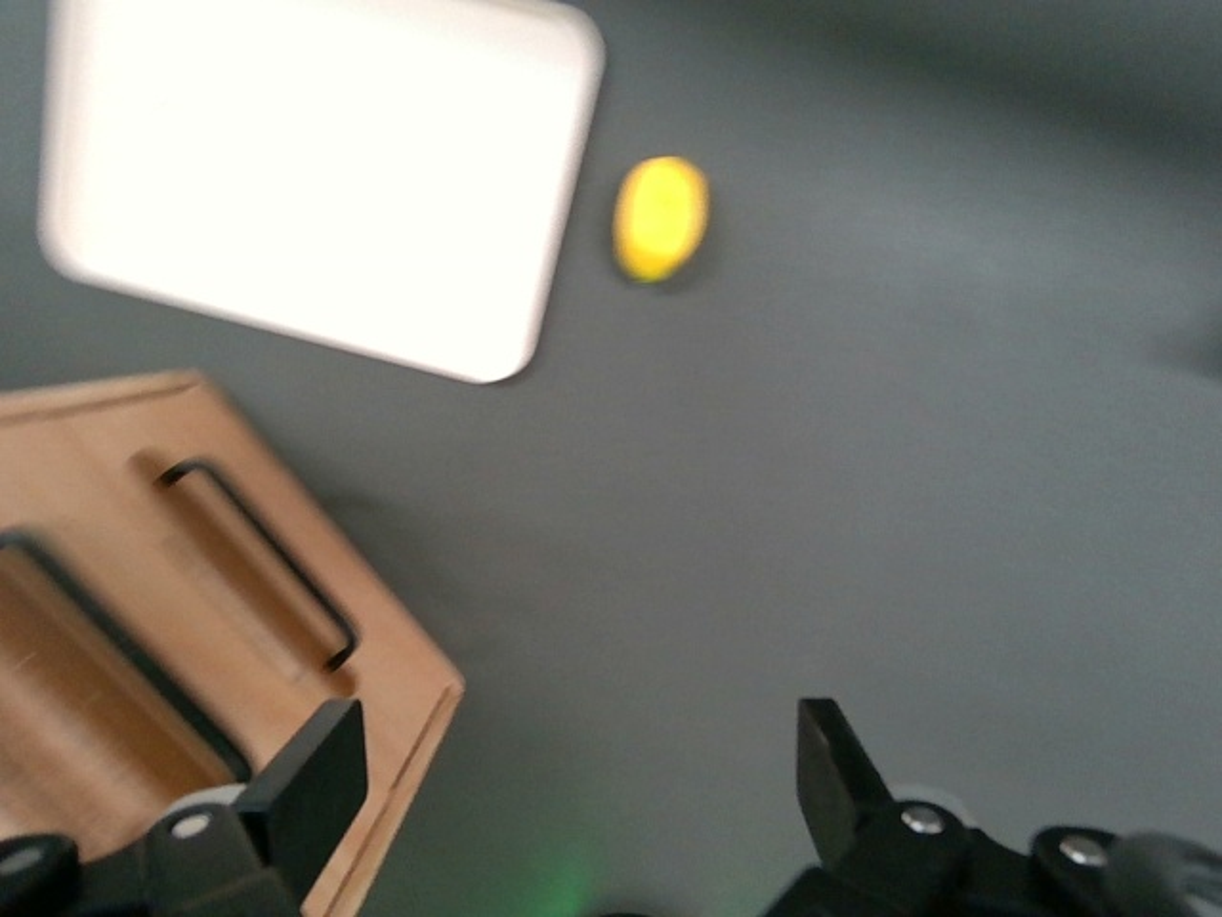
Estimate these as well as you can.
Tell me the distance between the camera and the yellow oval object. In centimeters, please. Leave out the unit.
50.7
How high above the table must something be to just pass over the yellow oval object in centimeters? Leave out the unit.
4.2
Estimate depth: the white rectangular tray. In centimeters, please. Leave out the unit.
54.4
